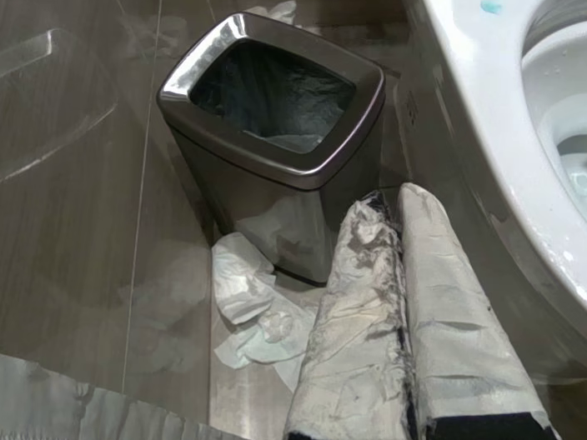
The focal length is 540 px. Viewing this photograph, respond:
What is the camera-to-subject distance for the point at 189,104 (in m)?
0.629

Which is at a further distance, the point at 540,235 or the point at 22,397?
the point at 540,235

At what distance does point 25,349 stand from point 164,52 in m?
0.475

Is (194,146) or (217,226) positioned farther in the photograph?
(217,226)

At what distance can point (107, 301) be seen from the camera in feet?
1.651

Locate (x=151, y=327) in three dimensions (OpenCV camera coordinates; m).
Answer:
(-0.150, 0.115, 0.604)

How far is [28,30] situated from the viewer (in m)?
0.424

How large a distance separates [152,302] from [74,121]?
21.8 cm

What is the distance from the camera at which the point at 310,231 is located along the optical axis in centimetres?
67.6

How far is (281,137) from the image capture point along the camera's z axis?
0.784 m

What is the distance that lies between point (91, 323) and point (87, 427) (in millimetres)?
266

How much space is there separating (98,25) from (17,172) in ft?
0.706

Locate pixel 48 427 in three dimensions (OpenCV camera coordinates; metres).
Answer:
(-0.082, 0.071, 0.192)

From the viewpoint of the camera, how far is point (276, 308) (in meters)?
0.806

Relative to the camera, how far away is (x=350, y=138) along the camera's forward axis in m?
0.581

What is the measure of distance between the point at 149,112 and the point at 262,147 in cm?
16.2

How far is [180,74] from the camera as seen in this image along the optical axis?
65.0 centimetres

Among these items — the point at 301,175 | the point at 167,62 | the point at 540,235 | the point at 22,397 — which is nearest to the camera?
the point at 22,397

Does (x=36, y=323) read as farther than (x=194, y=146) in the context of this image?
No

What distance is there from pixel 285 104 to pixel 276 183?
0.180m

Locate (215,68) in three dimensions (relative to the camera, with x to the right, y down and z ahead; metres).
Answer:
(-0.090, -0.179, 0.671)

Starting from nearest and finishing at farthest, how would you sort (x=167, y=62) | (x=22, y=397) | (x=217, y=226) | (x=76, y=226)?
(x=22, y=397), (x=76, y=226), (x=167, y=62), (x=217, y=226)

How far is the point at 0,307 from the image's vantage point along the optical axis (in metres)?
0.358
